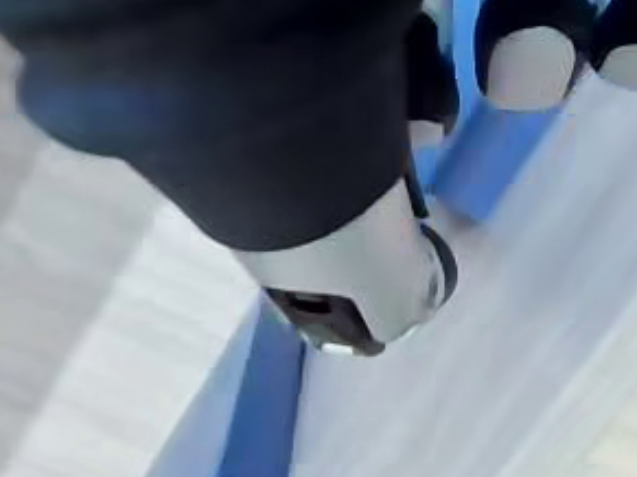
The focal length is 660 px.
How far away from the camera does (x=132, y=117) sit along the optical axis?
0.07 m

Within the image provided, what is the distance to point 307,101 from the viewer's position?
0.227ft

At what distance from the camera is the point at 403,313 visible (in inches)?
4.27

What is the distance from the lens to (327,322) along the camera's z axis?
0.10m

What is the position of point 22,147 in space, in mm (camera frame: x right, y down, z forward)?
(-207, -66, 501)

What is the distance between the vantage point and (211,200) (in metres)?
0.08

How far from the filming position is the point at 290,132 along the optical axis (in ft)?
0.24

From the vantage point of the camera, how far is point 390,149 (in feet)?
0.27

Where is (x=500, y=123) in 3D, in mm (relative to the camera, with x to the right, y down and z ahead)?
(82, -51, 285)

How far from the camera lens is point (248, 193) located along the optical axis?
0.261 feet

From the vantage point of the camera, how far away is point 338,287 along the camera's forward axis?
9.4 centimetres

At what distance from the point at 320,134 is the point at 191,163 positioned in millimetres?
14

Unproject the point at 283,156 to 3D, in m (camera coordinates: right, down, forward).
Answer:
(-0.004, -0.009, 0.075)

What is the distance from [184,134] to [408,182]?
4.1 centimetres
